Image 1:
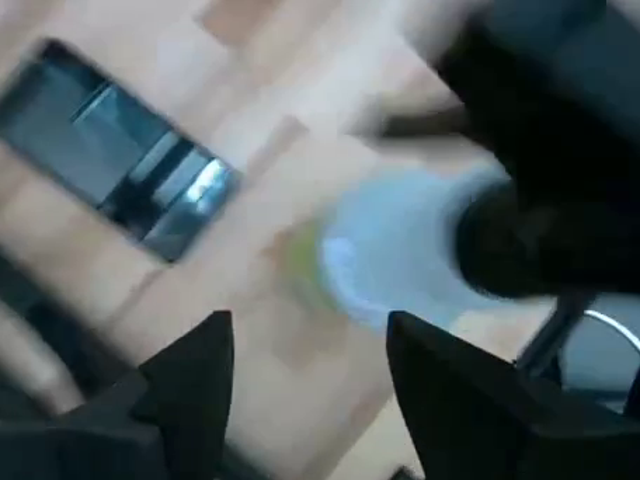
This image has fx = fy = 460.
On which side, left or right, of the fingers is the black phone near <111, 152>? Left.
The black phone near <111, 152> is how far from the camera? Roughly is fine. 30 centimeters.
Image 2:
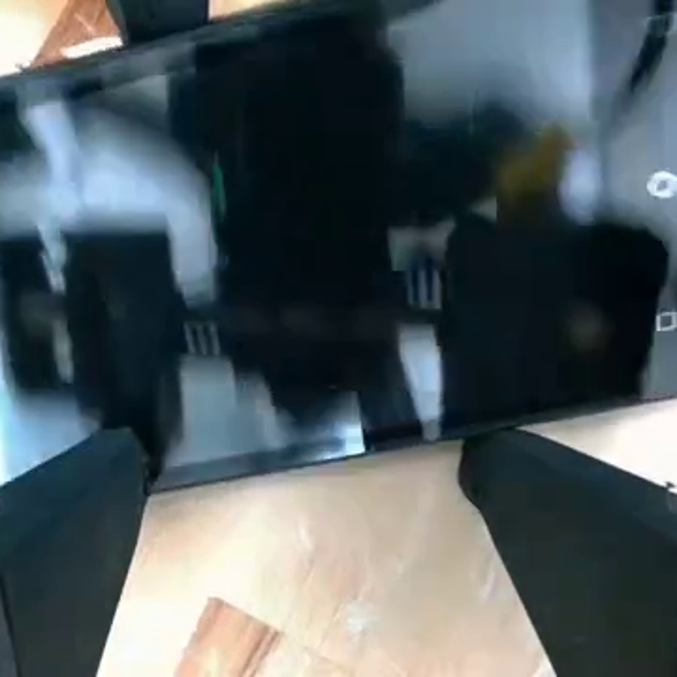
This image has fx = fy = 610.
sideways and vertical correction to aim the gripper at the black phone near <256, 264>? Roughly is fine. Left 1 centimeter, up 4 centimeters.
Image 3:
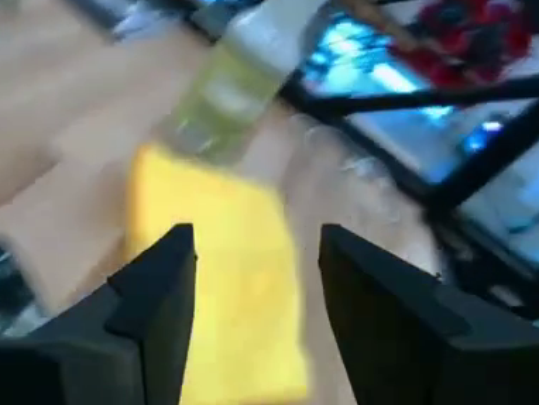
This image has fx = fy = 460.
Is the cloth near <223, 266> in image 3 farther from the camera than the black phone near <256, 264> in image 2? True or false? True.
